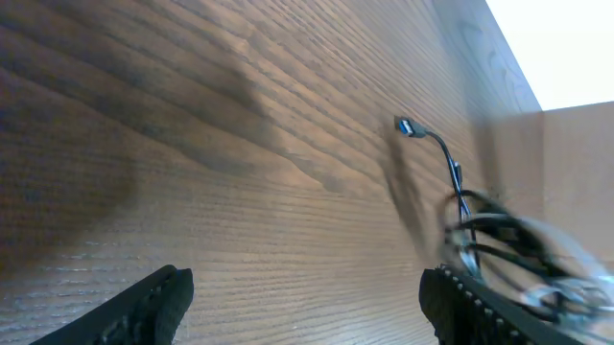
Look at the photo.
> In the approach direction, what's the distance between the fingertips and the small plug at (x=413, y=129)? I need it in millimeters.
213 mm.
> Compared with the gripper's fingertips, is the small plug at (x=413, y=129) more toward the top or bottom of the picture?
Top.
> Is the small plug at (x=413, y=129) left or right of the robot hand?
Right.
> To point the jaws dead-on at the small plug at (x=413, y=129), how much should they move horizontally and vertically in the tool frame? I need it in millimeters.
Right by 99 mm, then down by 22 mm.
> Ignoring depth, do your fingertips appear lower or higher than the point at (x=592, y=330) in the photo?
Higher.
